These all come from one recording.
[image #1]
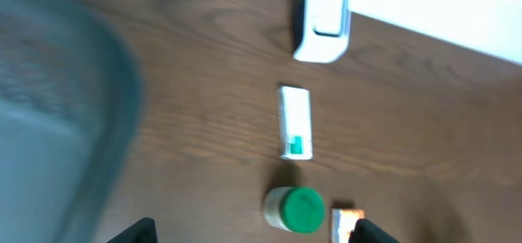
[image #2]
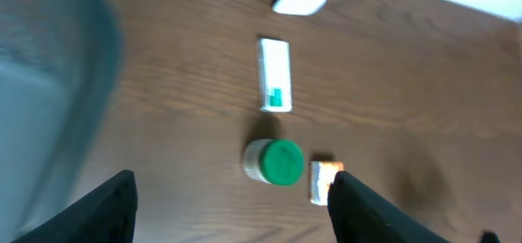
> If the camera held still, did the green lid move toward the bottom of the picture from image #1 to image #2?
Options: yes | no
no
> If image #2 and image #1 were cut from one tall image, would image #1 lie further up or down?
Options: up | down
up
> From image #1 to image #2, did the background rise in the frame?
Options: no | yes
yes
